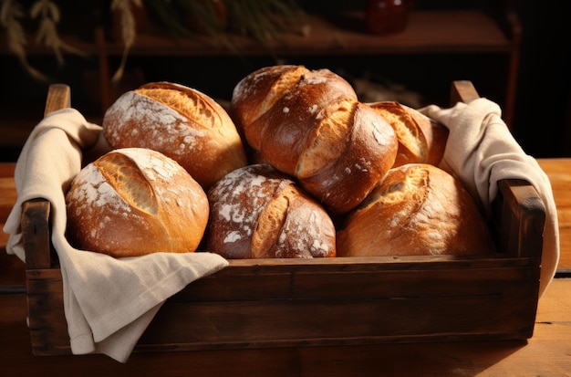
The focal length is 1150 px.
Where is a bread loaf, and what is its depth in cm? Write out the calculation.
Pixel: (314, 131)
Edges: (241, 80), (379, 177)
Size in pixels = √((379 − 241)² + (177 − 80)²) = 169 px
Real size ≈ 17.6 cm
Distance = focal length × real size / size in pixels = 1150 × 17.6 / 169 = 119.8 cm
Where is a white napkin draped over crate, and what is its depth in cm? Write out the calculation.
Pixel: (494, 163)
Edges: (452, 107), (558, 258)
Size in pixels = √((558 − 452)² + (258 − 107)²) = 184 px
Real size ≈ 20.2 cm
Distance = focal length × real size / size in pixels = 1150 × 20.2 / 184 = 126.2 cm
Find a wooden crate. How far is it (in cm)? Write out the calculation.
Pixel: (325, 289)
Edges: (29, 300), (536, 278)
Size in pixels = √((536 − 29)² + (300 − 278)²) = 507 px
Real size ≈ 48.8 cm
Distance = focal length × real size / size in pixels = 1150 × 48.8 / 507 = 110.7 cm
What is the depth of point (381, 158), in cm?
119.0
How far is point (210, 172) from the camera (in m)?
1.237
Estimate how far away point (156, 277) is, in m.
1.065
